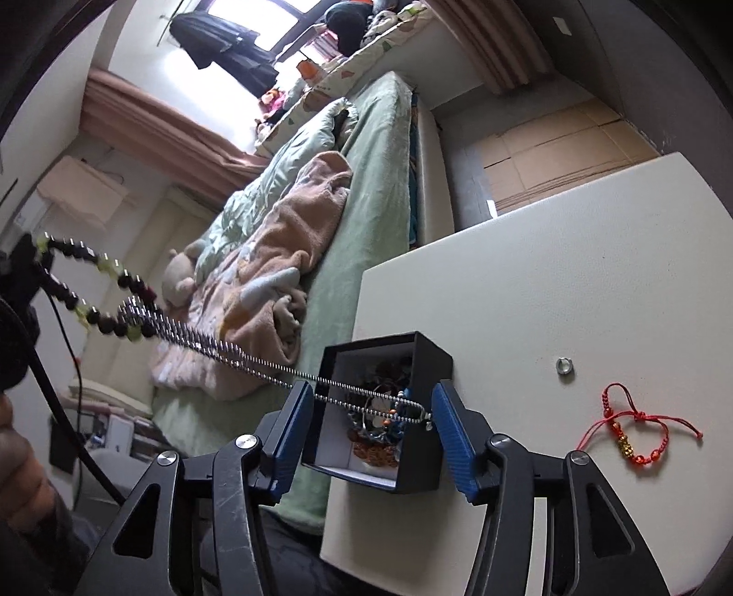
Operator: How far into the scene is the spot at (484, 233), counting from the camera in cm? Format: JSON
Robot: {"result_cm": 26.5}
Operator: Identify the one closer to the camera: the spot at (508, 281) or the spot at (593, 388). Format: JSON
Robot: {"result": "spot at (593, 388)"}
Operator: distance camera the spot at (305, 100)
In cm, please. Format: JSON
Robot: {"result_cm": 130.4}
Operator: How far into the scene is the spot at (422, 238), counting from the camera in cm? Format: JSON
Robot: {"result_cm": 59.5}
Operator: So how far away from us is the spot at (155, 222) in this picture in cm? Format: JSON
Robot: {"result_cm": 176.1}
Operator: How far does the camera sit from the spot at (502, 97) in cm? Format: JSON
Robot: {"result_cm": 104.6}
Operator: how far is it the spot at (508, 281) to the spot at (484, 233)
In cm, please. Format: JSON
Robot: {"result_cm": 6.8}
